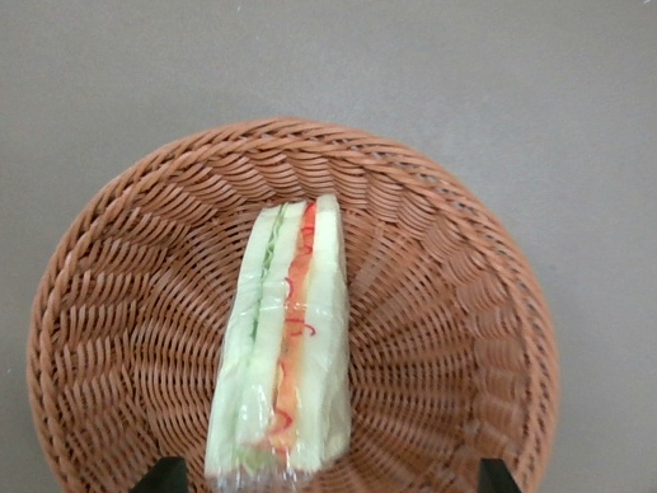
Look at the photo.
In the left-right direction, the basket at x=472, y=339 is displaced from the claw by 7.3 cm to the right.
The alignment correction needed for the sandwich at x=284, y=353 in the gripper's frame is 2.6 cm to the left and 2.3 cm up.
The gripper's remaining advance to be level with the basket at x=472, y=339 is 14.2 cm.
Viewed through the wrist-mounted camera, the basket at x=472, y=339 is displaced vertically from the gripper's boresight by 0.9 cm up.
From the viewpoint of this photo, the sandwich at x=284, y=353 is 21.5 cm away.
